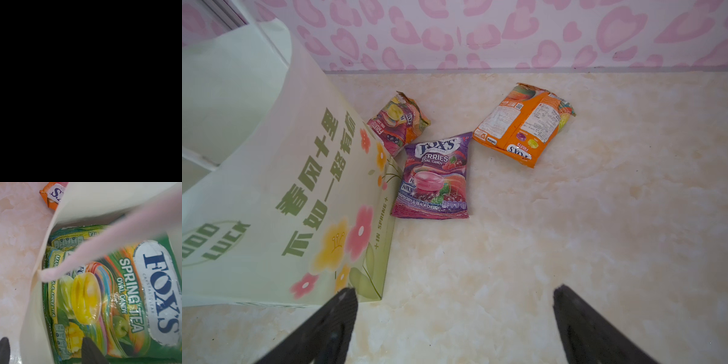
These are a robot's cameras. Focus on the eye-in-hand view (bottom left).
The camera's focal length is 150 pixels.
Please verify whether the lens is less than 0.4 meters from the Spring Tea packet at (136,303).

Yes.

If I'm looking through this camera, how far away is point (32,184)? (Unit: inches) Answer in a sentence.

The estimated depth of point (32,184) from the camera is 11.6 inches.

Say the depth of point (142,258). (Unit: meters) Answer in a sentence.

The estimated depth of point (142,258) from the camera is 0.176 meters.

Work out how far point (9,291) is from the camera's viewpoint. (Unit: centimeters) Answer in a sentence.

Point (9,291) lies at roughly 27.7 centimeters from the camera.

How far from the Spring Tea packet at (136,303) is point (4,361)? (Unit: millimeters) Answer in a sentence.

From point (4,361) to the Spring Tea packet at (136,303) it is 134 millimeters.

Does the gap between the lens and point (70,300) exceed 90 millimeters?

Yes.

